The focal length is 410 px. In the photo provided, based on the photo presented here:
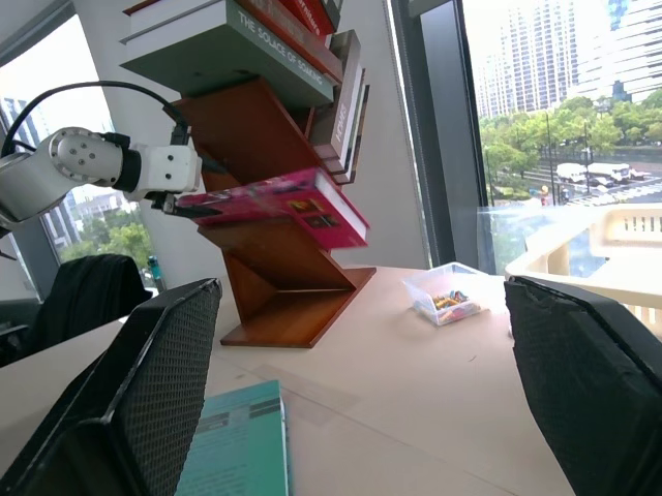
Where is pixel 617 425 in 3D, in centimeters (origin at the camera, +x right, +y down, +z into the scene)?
(4.4, 2.7, 6.1)

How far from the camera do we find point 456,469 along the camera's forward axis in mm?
296

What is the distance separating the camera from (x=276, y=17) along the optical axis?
42.7 cm

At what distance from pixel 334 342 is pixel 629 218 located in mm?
396

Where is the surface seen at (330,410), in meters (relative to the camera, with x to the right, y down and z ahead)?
(0.005, 0.158, 0.393)

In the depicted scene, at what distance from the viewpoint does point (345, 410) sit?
1.274 feet

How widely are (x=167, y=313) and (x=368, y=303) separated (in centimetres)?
56.8

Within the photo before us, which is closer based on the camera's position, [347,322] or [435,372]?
[435,372]

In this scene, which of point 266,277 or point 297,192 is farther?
point 266,277

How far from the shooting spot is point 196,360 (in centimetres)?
8.4

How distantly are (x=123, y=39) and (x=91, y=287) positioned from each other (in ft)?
2.769

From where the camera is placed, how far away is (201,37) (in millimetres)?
390

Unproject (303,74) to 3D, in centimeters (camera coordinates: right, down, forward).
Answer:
(-2.6, -20.8, 49.1)

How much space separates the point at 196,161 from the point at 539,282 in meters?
0.405

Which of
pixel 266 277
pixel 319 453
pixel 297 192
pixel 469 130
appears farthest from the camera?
pixel 469 130

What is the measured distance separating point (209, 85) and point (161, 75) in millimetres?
54

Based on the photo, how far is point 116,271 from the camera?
109.3cm

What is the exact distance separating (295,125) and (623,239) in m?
0.431

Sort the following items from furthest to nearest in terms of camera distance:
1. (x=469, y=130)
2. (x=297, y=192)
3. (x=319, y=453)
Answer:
(x=469, y=130) > (x=297, y=192) > (x=319, y=453)

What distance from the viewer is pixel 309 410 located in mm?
400

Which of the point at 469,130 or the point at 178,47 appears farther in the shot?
the point at 469,130

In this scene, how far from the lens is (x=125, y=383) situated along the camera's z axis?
61 millimetres

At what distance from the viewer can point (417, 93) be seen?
92.0 cm
